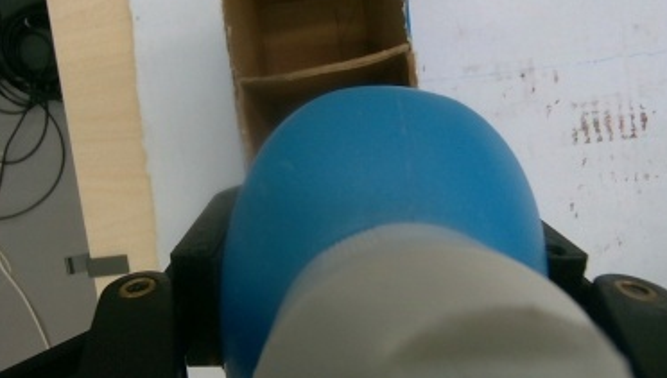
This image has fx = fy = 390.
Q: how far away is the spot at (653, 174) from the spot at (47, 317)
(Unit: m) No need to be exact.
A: I'd say 1.41 m.
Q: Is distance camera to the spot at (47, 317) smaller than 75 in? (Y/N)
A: Y.
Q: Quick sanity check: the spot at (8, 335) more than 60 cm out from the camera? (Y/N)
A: Y.
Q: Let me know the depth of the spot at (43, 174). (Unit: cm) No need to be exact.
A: It's 106 cm away.
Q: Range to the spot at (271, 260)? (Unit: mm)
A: Somewhere near 81 mm.
